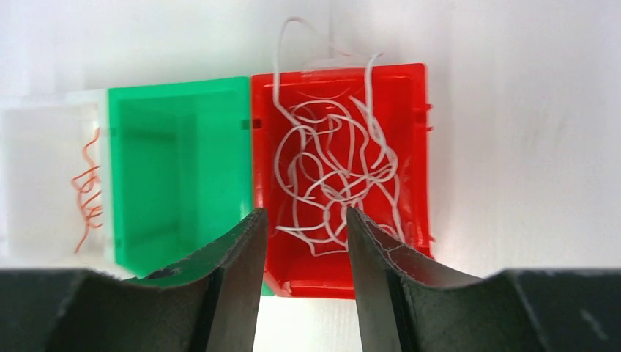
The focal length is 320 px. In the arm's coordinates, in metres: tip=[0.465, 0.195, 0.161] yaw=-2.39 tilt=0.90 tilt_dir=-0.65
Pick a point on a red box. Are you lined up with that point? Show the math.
Red box: at (302, 275)
Going straight down, the gripper lands at: (337, 195)
Gap right in the picture ~ -0.026 m
Gap up in the picture ~ -0.066 m
Picture right, in the arm's axes = (cos(yaw), sin(yaw)) = (cos(-2.39), sin(-2.39)) = (-0.731, -0.683)
Picture up, in the arm's axes = (-sin(yaw), cos(yaw)) = (0.683, -0.731)
Move = gap right * picture right + gap up * picture up = -0.026 * (-0.731, -0.683) + (-0.066) * (0.683, -0.731) = (-0.026, 0.066) m
New position = tip + move = (0.465, 0.195) + (-0.026, 0.066) = (0.439, 0.261) m
Distance to move = sqrt((-0.026)**2 + 0.066**2) = 0.071 m
Lined up (within 0.02 m)? 0.071 >= 0.02, so no
